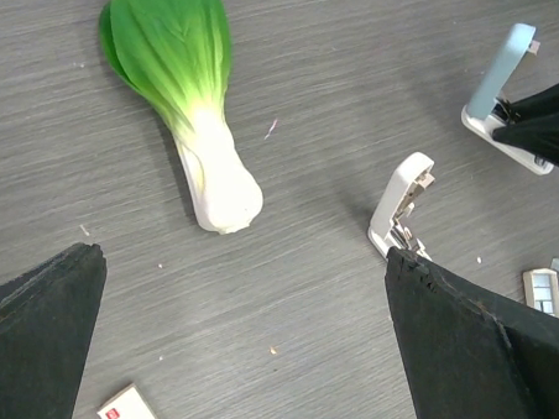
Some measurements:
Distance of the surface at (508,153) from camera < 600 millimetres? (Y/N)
Y
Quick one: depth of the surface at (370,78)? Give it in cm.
It's about 49.1 centimetres away.
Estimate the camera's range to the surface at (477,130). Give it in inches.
Estimated at 18.5 inches.
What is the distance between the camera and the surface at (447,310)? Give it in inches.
It's roughly 4.2 inches from the lens.
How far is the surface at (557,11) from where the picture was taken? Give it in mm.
The depth is 587 millimetres.
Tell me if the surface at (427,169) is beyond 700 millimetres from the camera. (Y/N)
N
